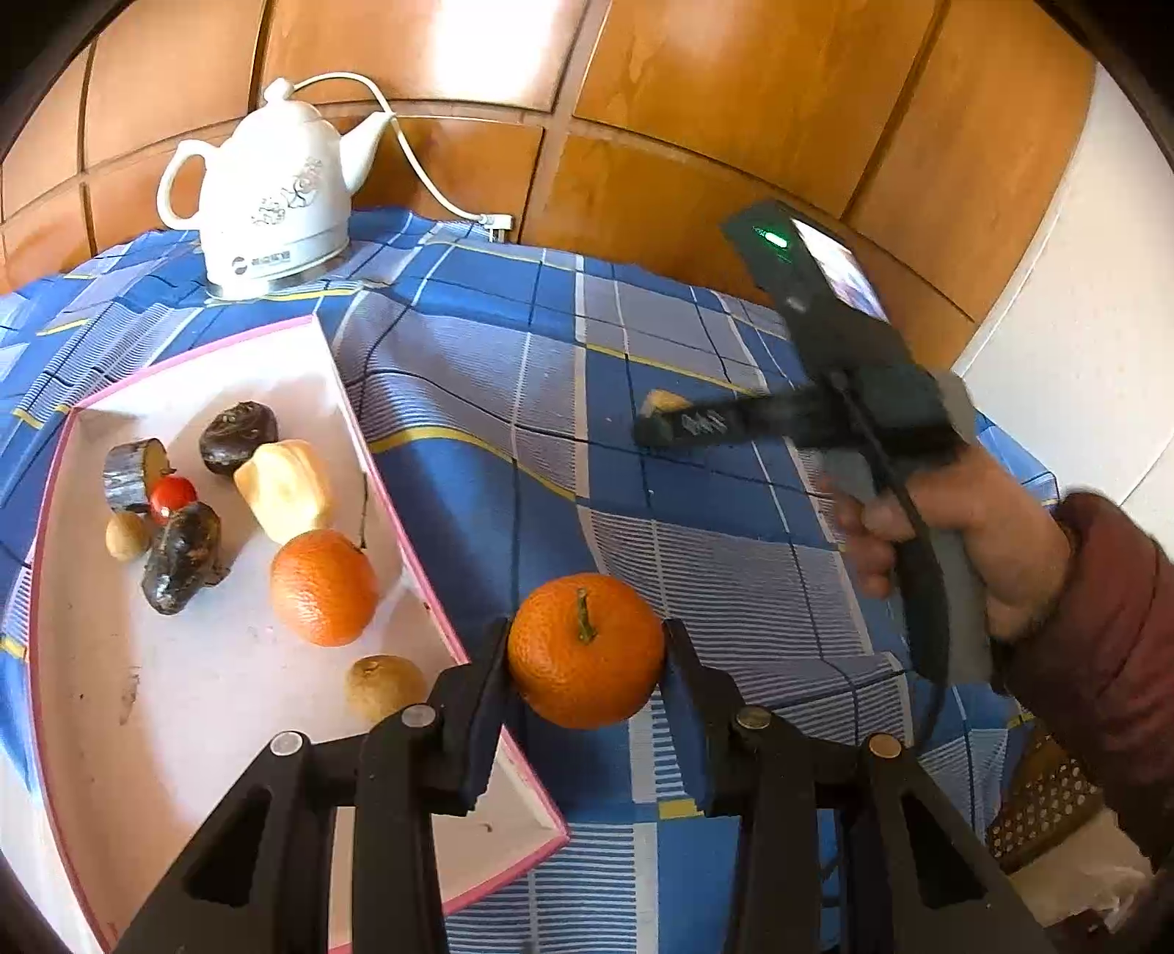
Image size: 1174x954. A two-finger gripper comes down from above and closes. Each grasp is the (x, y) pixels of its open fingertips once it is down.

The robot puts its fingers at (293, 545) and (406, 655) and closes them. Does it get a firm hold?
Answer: Yes

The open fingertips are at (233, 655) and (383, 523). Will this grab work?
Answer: No

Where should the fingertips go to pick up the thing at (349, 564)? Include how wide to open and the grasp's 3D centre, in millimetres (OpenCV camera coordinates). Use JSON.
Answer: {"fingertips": [[270, 545], [414, 677]], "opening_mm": 83, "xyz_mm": [-94, 36, 148]}

